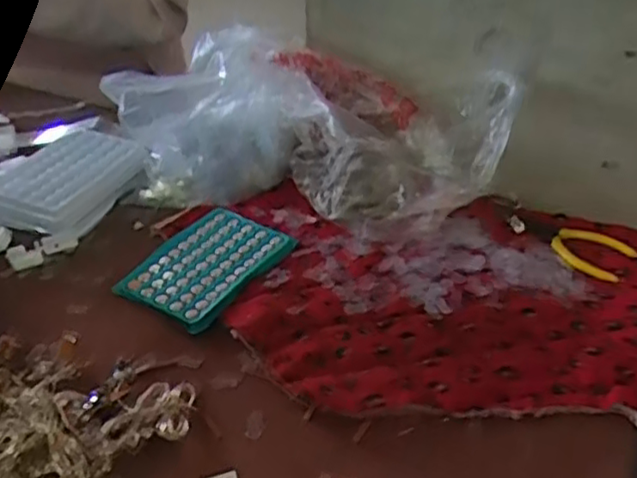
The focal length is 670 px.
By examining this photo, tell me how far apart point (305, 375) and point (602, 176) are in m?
0.337

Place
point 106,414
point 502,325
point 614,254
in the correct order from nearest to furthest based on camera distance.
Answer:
point 106,414
point 502,325
point 614,254

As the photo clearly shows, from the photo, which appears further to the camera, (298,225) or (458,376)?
(298,225)

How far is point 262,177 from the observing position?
625 mm

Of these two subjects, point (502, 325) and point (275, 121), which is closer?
point (502, 325)

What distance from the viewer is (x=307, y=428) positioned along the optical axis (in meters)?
0.430

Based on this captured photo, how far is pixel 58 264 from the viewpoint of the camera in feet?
1.872

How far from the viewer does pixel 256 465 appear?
409 mm

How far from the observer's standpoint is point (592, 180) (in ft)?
2.016

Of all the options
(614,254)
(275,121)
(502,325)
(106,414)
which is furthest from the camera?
(275,121)

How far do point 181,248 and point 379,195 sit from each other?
0.188 metres

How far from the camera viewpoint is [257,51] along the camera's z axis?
0.617 meters

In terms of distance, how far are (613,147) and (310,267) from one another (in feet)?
0.876

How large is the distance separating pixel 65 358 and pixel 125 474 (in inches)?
4.28

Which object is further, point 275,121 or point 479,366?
point 275,121

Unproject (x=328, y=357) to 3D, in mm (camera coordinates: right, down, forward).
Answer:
(7, 82, 464)

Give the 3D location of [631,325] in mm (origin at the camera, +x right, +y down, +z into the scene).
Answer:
(234, 65, 501)

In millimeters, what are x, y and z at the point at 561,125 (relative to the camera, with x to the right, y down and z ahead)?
(209, -98, 576)

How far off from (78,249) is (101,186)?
0.065m

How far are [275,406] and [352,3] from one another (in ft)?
1.510

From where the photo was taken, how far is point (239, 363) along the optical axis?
1.550ft

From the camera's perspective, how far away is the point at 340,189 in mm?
579

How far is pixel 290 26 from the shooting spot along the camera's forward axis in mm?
604
